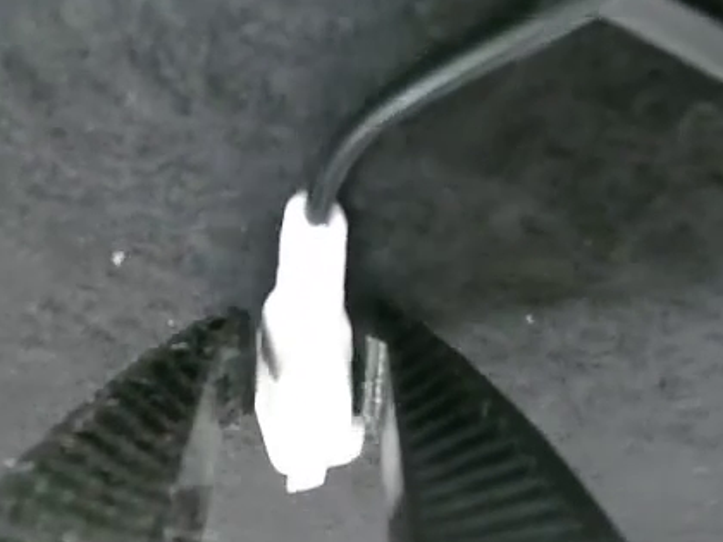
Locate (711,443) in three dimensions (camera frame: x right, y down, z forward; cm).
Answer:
(6.3, 3.1, 14.9)

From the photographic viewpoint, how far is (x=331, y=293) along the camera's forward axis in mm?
106

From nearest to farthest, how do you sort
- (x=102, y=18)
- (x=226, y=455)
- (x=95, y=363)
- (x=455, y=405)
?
1. (x=102, y=18)
2. (x=455, y=405)
3. (x=95, y=363)
4. (x=226, y=455)

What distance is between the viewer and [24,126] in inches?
3.66

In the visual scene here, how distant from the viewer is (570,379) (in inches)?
5.26

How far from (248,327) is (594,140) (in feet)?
0.192

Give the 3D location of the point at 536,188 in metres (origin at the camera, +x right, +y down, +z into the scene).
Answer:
(0.022, -0.010, 0.098)

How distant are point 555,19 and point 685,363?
2.82 inches

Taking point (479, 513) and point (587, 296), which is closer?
point (479, 513)

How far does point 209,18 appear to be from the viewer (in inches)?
3.15

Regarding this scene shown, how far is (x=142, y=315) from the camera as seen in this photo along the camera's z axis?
124 mm

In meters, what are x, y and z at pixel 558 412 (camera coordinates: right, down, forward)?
(0.035, 0.025, 0.142)

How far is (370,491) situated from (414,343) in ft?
0.227

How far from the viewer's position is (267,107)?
0.089m

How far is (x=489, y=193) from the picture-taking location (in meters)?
0.099

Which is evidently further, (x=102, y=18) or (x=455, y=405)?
(x=455, y=405)

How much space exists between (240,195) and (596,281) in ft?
0.168

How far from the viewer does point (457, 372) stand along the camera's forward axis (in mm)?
109

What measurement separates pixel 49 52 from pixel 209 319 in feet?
0.162

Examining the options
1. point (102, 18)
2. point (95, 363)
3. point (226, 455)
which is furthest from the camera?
point (226, 455)

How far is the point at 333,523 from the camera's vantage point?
19.0cm

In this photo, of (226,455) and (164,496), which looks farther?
(226,455)
